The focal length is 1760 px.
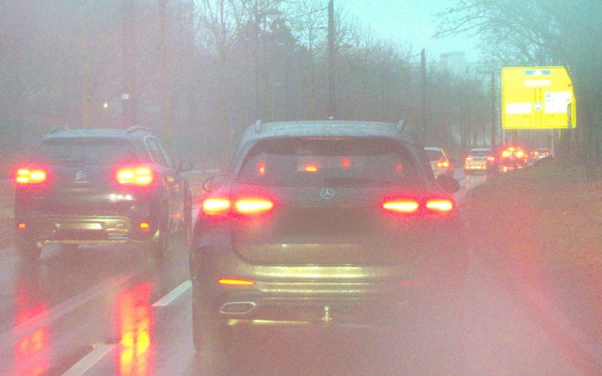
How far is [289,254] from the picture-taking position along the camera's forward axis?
428 inches

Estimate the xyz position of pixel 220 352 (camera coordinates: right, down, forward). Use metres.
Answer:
(-0.50, 1.00, 10.83)

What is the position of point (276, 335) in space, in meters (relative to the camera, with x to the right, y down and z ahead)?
(-0.15, 0.91, 10.90)

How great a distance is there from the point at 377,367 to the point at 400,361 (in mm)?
161

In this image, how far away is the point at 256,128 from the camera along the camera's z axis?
35.7ft

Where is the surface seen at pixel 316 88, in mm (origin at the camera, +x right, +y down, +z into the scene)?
(94, -611, 10861)

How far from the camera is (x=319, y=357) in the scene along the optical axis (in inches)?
426

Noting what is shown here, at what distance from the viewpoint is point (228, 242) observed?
35.7 ft

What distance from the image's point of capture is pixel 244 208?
35.6 feet

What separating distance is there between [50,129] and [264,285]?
1025 centimetres

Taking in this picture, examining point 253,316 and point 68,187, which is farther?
point 68,187

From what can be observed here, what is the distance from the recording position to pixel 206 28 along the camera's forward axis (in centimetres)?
1081

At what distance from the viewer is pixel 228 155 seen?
10.9 m

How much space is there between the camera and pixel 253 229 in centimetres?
1096

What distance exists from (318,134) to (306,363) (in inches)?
55.3

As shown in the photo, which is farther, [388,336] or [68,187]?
[68,187]

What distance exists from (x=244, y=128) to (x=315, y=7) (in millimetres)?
863

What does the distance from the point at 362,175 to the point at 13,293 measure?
1063cm

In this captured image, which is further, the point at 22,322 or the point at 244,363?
the point at 22,322

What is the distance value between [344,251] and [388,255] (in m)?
0.28

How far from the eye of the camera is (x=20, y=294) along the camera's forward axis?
68.1 ft
